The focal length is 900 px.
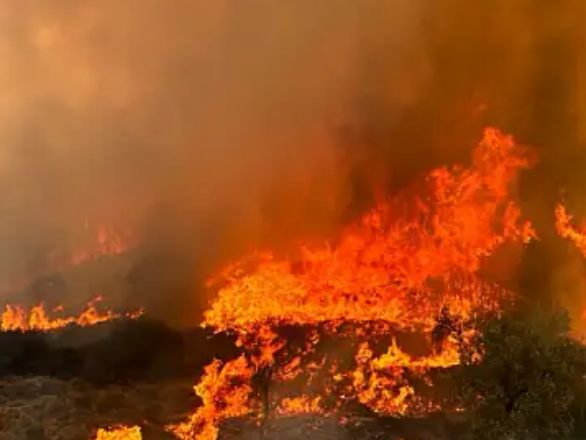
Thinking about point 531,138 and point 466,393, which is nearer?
point 466,393

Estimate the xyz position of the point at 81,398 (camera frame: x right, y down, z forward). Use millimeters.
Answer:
(-14109, 12255, 64048)

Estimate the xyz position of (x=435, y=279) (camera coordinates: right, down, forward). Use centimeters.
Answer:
(914, 386, 5627)

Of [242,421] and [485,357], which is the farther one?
[242,421]

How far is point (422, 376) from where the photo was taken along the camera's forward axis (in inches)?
2127

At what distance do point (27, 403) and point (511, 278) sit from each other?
34535 mm

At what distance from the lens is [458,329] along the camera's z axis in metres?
54.2

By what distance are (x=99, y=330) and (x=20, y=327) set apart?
10.5 metres

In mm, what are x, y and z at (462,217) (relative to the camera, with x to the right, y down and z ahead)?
(10856, -89, 56422)

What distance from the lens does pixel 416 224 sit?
187 feet

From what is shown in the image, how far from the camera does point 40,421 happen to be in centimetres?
5599

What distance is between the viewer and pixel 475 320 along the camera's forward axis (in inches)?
2054

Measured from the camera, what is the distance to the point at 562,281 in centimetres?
5761

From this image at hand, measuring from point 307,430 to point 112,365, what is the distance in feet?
62.2

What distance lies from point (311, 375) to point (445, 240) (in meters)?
12.1

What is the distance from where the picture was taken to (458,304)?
183 feet

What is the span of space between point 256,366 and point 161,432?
23.0 ft

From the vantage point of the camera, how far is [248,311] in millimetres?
60001

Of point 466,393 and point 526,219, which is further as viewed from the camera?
point 526,219

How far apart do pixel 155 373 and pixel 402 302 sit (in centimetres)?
1901

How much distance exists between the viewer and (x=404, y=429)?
51363mm
